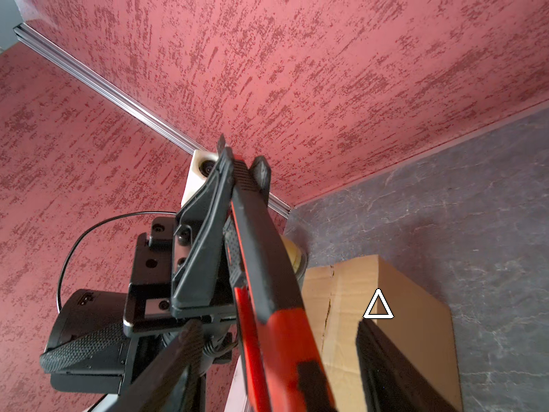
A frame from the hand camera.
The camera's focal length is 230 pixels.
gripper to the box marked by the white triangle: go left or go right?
right
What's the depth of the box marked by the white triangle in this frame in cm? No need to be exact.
25cm
